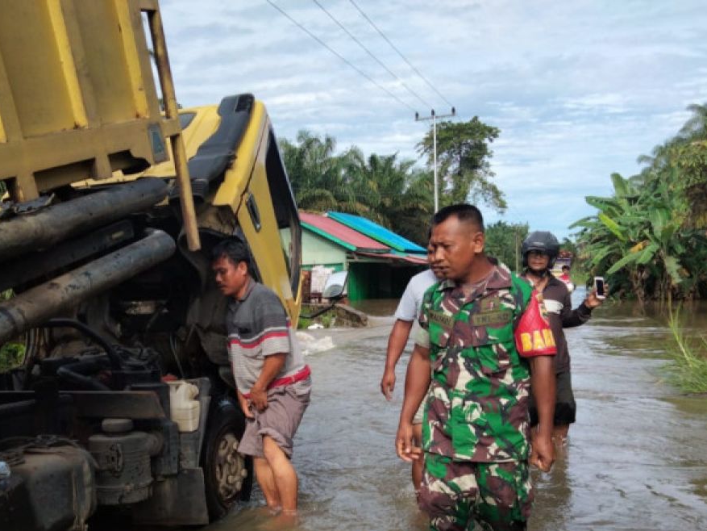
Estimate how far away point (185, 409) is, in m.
4.090
